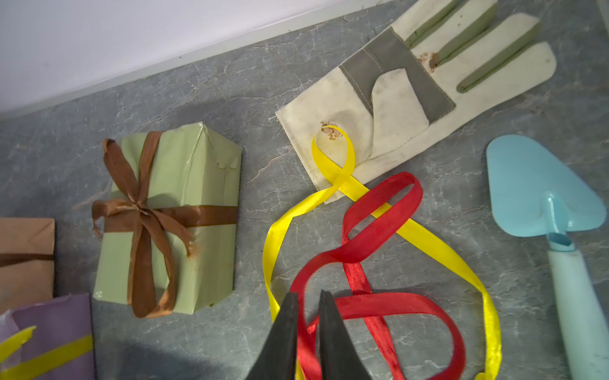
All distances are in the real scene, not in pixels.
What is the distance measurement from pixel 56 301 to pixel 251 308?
0.864 feet

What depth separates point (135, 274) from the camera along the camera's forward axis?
20.7 cm

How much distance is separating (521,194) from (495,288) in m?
0.081

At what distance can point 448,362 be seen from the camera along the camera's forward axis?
0.191 metres

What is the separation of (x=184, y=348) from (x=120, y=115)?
353mm

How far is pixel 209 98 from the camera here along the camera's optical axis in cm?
31.2

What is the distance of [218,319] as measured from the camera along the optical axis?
25.5 centimetres

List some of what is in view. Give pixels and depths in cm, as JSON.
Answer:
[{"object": "work glove", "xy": [395, 98], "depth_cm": 23.0}, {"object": "light blue trowel", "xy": [541, 197], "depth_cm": 17.8}, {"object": "loose red ribbon", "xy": [378, 226], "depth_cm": 21.0}]

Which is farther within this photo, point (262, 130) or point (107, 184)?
point (107, 184)

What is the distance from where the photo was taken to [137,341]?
0.918 ft

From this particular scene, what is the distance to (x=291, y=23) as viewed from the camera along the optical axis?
0.294 m

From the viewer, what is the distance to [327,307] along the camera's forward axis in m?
0.081

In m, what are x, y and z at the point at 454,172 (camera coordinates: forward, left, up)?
(0.213, -0.148, 0.011)

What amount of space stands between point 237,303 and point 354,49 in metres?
0.320

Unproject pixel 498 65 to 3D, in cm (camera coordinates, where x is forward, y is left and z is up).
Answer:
(20.9, -18.9, 10.9)

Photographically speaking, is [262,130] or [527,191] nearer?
[527,191]

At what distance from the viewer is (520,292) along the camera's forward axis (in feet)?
0.607

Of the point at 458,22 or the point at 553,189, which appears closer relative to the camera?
the point at 553,189
